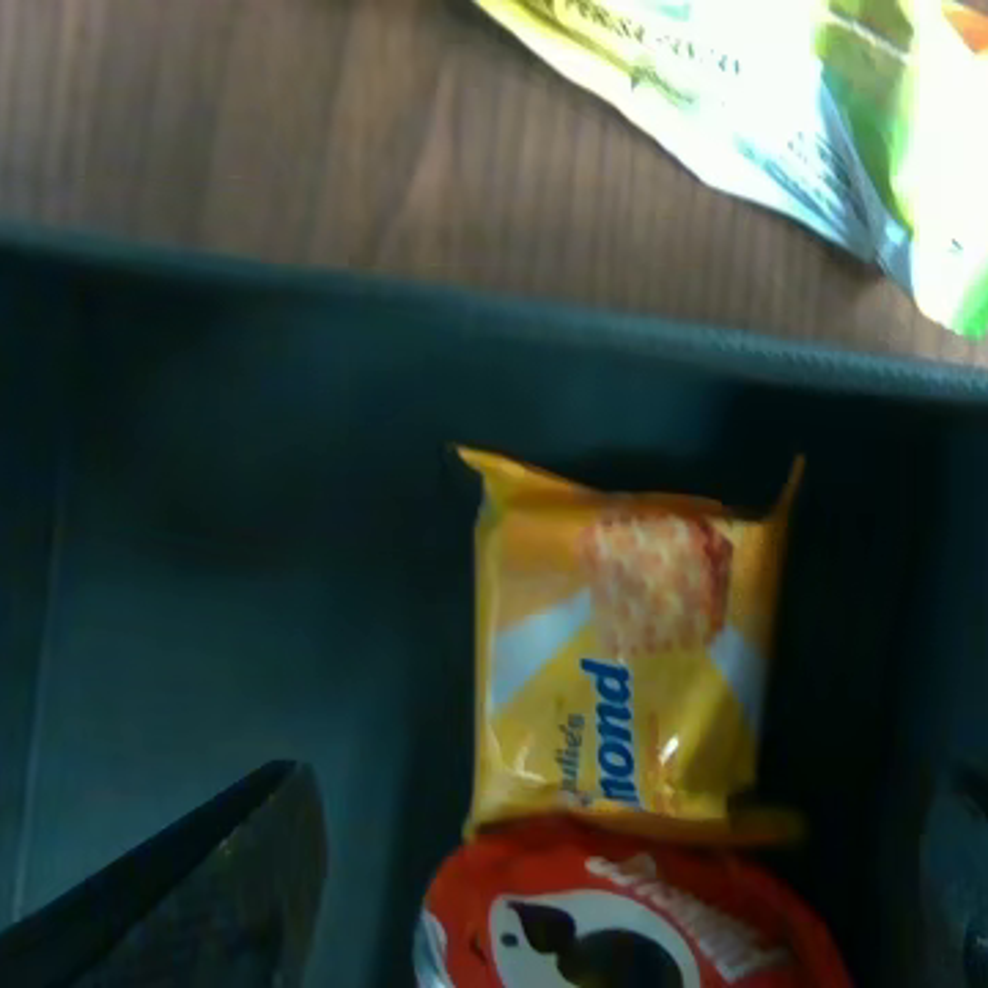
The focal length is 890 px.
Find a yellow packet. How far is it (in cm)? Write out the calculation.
Location: (627, 577)
Opposite edges: (628, 829), (630, 494)
Apparent size = √((630 - 628)² + (829 - 494)²) = 335 px
Physical size ≈ 5.8 cm
Depth = focal length × physical size / apparent size = 890 × 5.8 / 335 = 15.4 cm
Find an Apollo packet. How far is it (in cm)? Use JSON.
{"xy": [896, 119], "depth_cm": 13.8}
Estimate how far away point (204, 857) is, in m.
0.070
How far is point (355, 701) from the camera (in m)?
0.186
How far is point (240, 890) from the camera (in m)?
0.076
